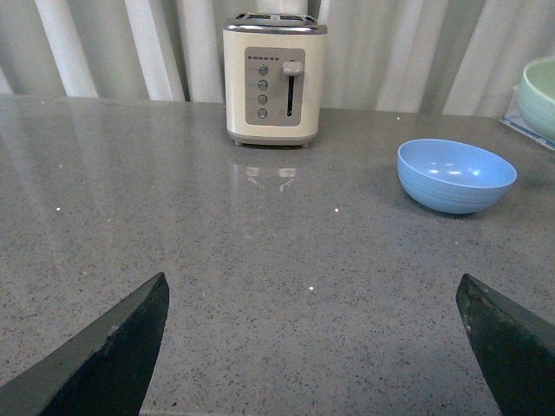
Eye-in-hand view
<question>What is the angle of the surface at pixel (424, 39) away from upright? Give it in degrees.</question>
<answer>6 degrees</answer>
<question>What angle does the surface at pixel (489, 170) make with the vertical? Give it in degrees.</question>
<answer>25 degrees</answer>
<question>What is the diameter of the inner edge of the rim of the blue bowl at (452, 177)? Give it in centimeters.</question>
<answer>12.8 cm</answer>
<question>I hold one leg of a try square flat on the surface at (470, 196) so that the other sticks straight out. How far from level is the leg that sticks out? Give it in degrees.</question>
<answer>16 degrees</answer>
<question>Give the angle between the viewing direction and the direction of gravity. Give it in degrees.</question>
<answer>59 degrees</answer>
